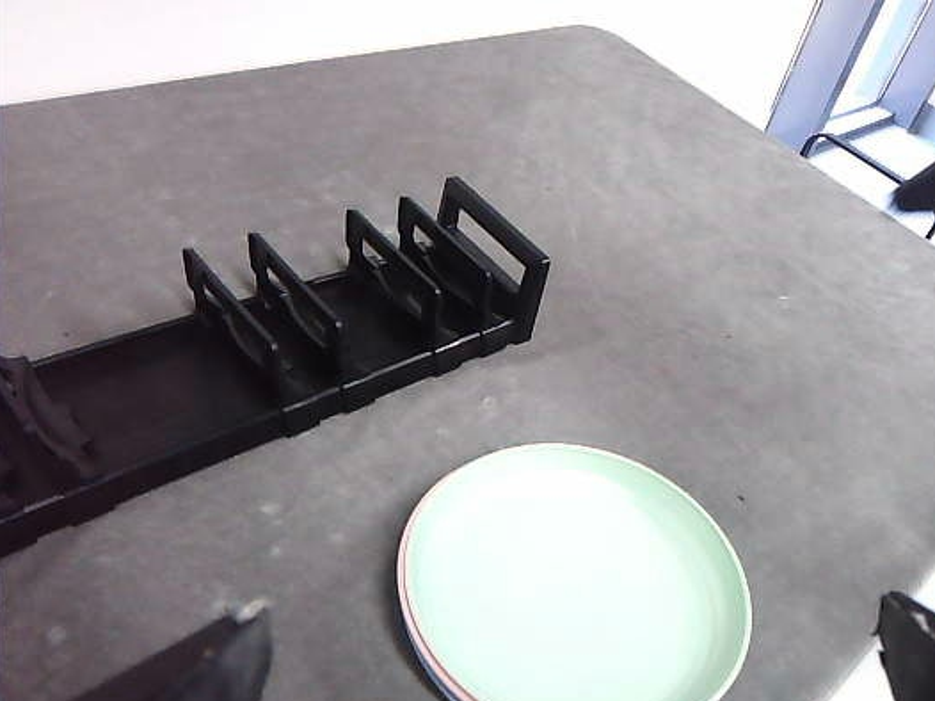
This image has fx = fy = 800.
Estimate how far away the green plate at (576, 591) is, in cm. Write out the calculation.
Physical size ~ 20.8 cm
Edge pixels: (414, 512), (737, 673)
Size in the image = sqrt((737 - 414)**2 + (673 - 512)**2) = 361 px
Depth = focal length * physical size / size in the image = 800 * 20.8 / 361 = 46.1 cm
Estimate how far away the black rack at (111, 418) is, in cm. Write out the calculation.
Physical size ~ 10.6 cm
Edge pixels: (218, 276), (283, 434)
Size in the image = sqrt((283 - 218)**2 + (434 - 276)**2) = 171 px
Depth = focal length * physical size / size in the image = 800 * 10.6 / 171 = 49.6 cm
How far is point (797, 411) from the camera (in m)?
0.678
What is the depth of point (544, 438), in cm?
58.6
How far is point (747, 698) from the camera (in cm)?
48.5
